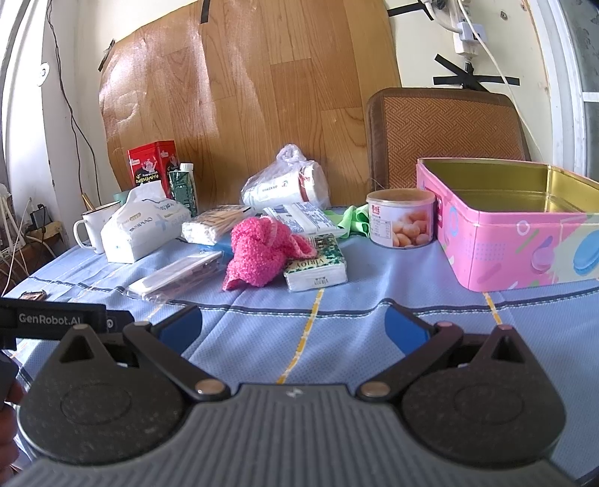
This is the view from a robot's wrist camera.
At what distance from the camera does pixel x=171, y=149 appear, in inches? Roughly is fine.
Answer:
It's 22 inches away.
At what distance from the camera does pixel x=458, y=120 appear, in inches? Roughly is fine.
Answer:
It's 18 inches away.
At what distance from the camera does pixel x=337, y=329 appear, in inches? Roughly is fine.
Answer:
It's 8 inches away.
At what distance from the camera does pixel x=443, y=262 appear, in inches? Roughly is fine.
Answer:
It's 10 inches away.
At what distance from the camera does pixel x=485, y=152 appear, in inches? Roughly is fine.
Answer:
It's 18 inches away.
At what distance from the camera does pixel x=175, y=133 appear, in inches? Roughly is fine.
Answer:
It's 24 inches away.
